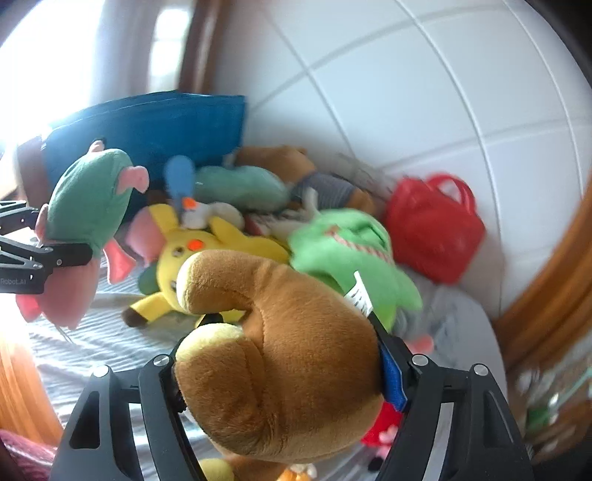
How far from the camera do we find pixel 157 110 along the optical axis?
372 millimetres

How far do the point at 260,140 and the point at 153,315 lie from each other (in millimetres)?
773

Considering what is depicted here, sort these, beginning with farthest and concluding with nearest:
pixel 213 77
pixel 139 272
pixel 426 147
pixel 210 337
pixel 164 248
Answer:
pixel 213 77
pixel 426 147
pixel 139 272
pixel 164 248
pixel 210 337

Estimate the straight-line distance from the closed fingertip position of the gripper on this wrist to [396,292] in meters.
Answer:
0.158

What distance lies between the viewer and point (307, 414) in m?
0.065

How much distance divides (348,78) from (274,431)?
826 mm

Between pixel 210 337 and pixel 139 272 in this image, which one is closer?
pixel 210 337

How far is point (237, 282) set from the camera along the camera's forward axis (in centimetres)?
9.6

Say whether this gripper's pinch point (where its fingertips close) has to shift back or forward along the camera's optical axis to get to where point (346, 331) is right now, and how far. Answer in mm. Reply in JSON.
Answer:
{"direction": "back", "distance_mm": 45}

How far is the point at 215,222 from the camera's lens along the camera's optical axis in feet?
1.154

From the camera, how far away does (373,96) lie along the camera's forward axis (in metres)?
0.559

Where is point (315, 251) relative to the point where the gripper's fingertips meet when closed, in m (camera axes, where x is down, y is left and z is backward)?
(-0.038, -0.028, -0.144)

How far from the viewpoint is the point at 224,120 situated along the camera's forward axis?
1.835 ft

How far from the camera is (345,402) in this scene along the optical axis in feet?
0.231

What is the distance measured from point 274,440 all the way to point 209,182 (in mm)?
459

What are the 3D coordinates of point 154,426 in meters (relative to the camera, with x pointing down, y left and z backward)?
(0.049, 0.038, -0.042)

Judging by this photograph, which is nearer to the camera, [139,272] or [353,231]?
[353,231]

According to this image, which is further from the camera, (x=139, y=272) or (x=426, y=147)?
(x=426, y=147)

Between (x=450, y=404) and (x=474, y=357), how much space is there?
0.589ft

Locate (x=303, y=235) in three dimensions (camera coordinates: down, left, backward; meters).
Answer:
(-0.024, -0.018, -0.325)

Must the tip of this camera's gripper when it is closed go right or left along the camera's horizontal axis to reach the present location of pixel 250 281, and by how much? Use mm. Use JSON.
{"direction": "left", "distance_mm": 19}

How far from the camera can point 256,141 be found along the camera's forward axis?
860mm

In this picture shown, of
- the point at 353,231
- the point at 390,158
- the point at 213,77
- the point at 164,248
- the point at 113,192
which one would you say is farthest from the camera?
the point at 213,77

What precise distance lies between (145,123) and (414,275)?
0.795 meters

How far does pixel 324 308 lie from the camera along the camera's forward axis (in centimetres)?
9.1

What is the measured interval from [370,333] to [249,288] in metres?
0.056

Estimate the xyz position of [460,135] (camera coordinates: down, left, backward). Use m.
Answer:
(-0.350, -0.508, -0.475)
